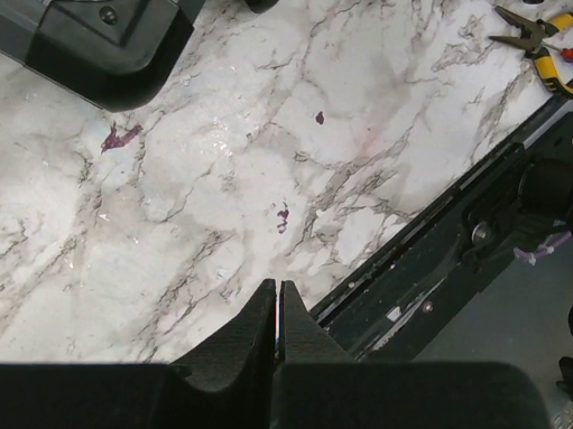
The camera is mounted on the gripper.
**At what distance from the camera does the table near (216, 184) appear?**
31.7 cm

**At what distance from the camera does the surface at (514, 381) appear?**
3.2 cm

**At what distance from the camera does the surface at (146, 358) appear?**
32.4 cm

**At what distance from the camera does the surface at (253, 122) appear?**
31.8 cm

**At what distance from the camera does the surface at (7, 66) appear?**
24.2 cm

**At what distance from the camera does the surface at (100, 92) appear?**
18.1 cm

